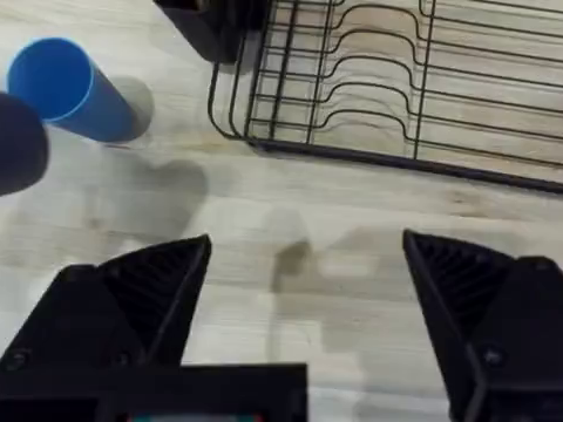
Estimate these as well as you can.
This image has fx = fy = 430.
Q1. what's the real distance the rack at (x=425, y=95) to the blue cup at (x=68, y=81)
[1] 36 cm [2] 24 cm
A1. [1] 36 cm

Q2. How far do you reckon point (x=380, y=171) is from point (x=258, y=252)?
[1] 15 cm [2] 10 cm
A2. [1] 15 cm

Q3. Distance of point (x=380, y=171) from the lens?
[1] 44 cm [2] 81 cm
A3. [1] 44 cm

